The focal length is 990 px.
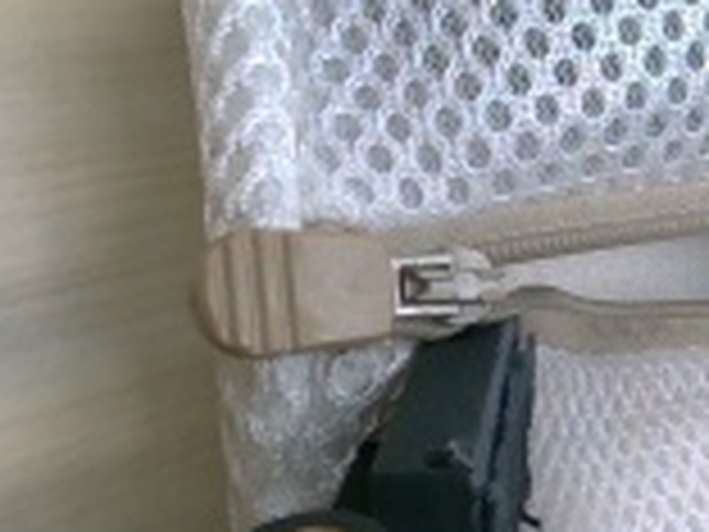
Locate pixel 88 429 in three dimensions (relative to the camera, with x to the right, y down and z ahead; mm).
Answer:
(-26, 17, 110)

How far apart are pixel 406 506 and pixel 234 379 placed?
0.029 m

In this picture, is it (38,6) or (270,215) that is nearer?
(270,215)

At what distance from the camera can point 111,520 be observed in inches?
4.19

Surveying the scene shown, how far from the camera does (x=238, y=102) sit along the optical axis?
0.299 ft

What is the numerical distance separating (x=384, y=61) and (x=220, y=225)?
25 millimetres

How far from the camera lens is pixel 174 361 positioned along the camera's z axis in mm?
117

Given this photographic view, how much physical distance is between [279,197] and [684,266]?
0.289 feet

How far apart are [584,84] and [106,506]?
0.229 feet

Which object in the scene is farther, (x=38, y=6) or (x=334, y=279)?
(x=38, y=6)

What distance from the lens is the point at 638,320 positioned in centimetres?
13.3

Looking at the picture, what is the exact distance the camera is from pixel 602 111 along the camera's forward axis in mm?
117

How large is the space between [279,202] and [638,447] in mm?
61

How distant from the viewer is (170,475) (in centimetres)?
11.1

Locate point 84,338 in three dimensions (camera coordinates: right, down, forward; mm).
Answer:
(-28, 8, 114)

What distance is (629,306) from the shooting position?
0.442ft

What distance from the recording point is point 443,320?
0.092 m

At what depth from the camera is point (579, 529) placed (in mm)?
109

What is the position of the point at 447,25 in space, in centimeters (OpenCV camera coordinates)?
(1.1, -2.7, 11.4)

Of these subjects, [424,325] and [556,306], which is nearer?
[424,325]
